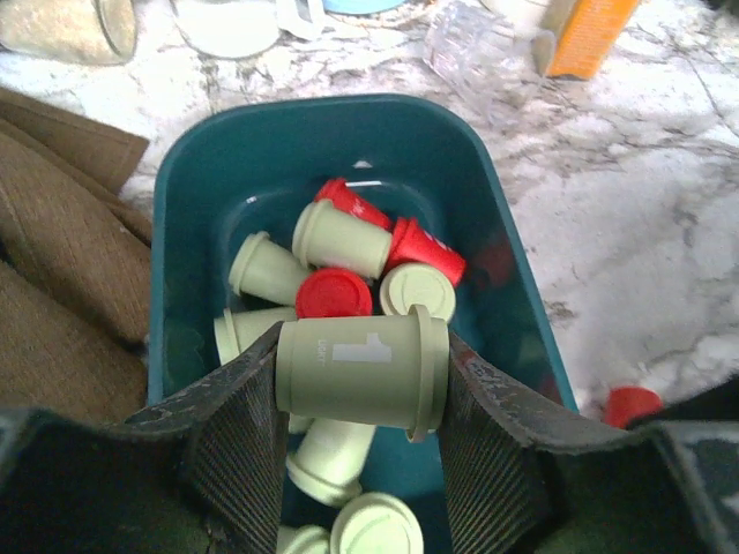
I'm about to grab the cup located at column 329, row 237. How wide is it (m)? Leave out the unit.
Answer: 0.027
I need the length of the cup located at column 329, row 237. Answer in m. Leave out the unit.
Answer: 0.047
